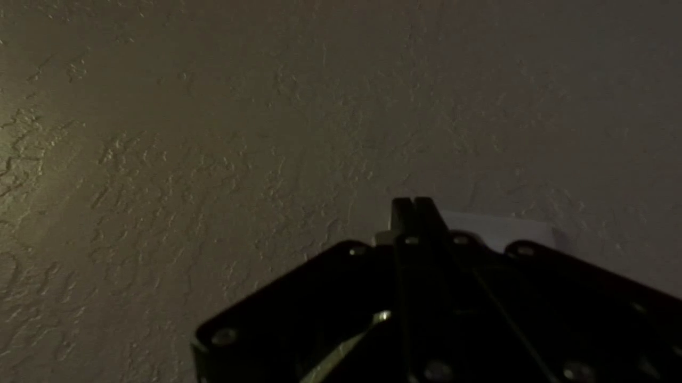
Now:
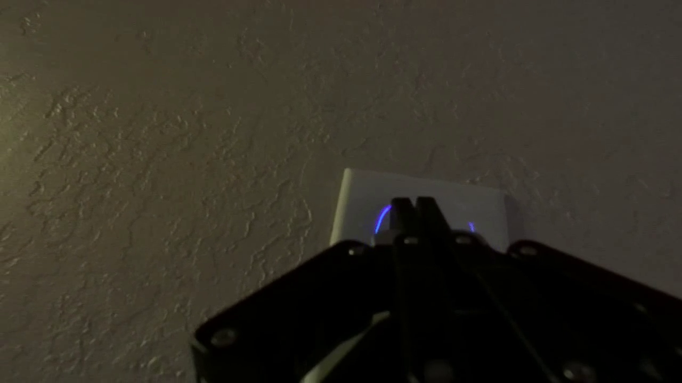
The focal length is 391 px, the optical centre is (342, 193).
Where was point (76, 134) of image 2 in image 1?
[129, 179]
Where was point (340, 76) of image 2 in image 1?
[377, 111]
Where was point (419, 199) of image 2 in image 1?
on the gripper
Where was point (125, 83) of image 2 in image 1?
[171, 126]
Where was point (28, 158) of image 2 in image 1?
[86, 206]
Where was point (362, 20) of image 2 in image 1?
[393, 52]
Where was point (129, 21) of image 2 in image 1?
[169, 63]
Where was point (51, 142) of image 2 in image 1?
[106, 188]
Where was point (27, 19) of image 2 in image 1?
[73, 66]
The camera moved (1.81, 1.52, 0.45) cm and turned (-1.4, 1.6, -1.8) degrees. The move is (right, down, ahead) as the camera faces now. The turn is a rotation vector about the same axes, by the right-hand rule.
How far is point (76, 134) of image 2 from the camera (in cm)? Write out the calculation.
Same point in image 1: (129, 179)
Lens distortion: small
With the camera's turn undone = (129, 179) rotated by (1.4, -1.6, 1.8) degrees = (115, 162)
Shift in x = 115 − 76 = 39 px
Pixels from centre = 115 − 342 = -227 px
Depth = (focal length × move right − pixels from centre × move ahead) ÷ shift = (391 × 1.81 − (-227) × 0.45) ÷ 39 = (707.71 − (-102.15)) ÷ 39 = 809.86 ÷ 39 = 20.8 cm
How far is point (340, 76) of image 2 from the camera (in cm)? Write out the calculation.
Same point in image 1: (377, 111)
Lens distortion: small
With the camera's turn undone = (377, 111) rotated by (1.4, -1.6, 1.8) degrees = (369, 102)
Shift in x = 369 − 340 = 29 px
Pixels from centre = 369 − 342 = 27 px
Depth = (focal length × move right − pixels from centre × move ahead) ÷ shift = (391 × 1.81 − 27 × 0.45) ÷ 29 = (707.71 − 12.15) ÷ 29 = 695.56 ÷ 29 = 24.0 cm
